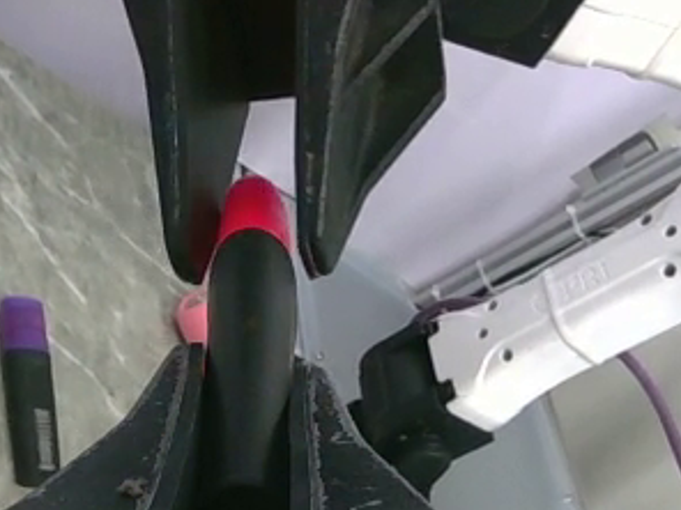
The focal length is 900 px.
**At what distance from the camera does the spot at pixel column 401, row 453 appear?**
Roughly 0.553m.

**What's the camera's distance to the spot at pixel column 592, row 24?**
Roughly 0.332m.

**How much farther than the spot at pixel column 235, row 28 is the spot at pixel column 610, row 472 from the camera?**
Roughly 1.236m.

**Out of the spot at pixel column 452, row 311 and the spot at pixel column 118, row 143, which one is the farther away?**
The spot at pixel column 118, row 143.

